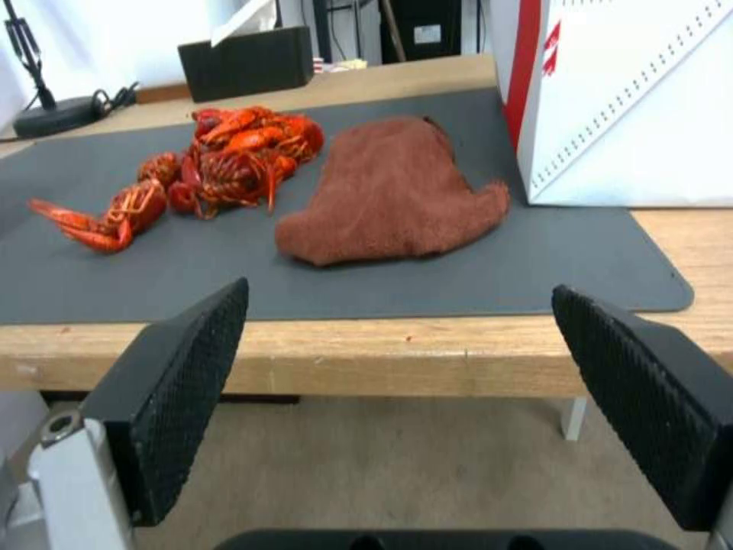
Of point (447,411) and point (218,242), which is a longer way from the camera?
point (447,411)

How far does the camera sit from point (498,162)? I need it in centimetres. Number only.
35.2

Depth to point (285,85), please. I need it in centimetres. Number only.
73.7

Which of point (121,445) and point (174,168) is the camera farther from?
point (174,168)

Under 200 centimeters from the camera, point (579,466)?
Yes.

